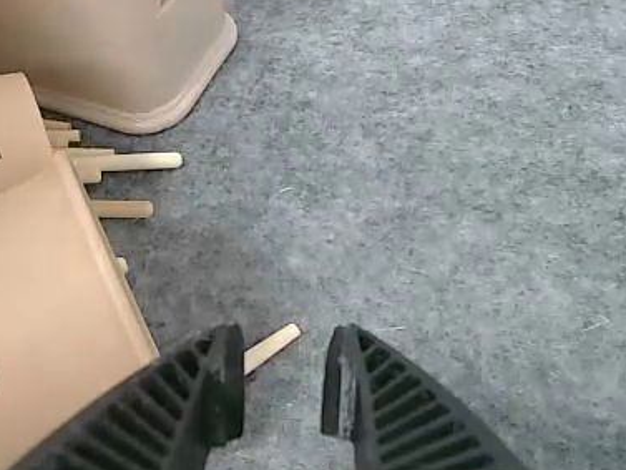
How much distance separates the camera from pixel (x=110, y=120) in m? Roughly is fine. Answer in JSON.
Answer:
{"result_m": 0.27}
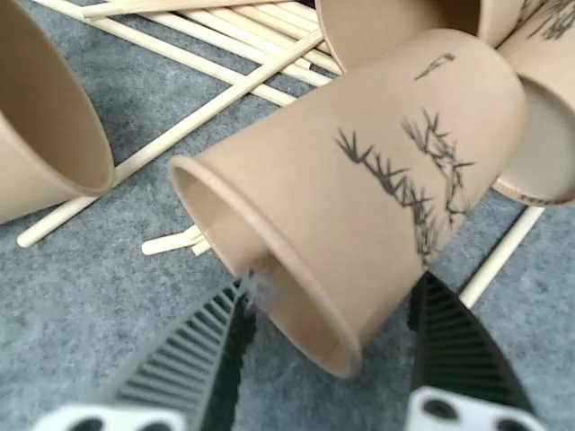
How much distance separates the camera from pixel (x=307, y=127) in m? Roughly is fine. Answer in JSON.
Answer:
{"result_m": 0.09}
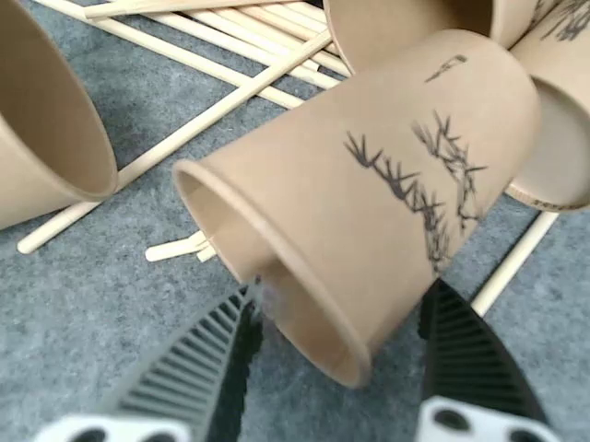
How much distance separates the camera from pixel (x=26, y=63) in m? Roughly is fine. Answer in JSON.
Answer:
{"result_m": 0.15}
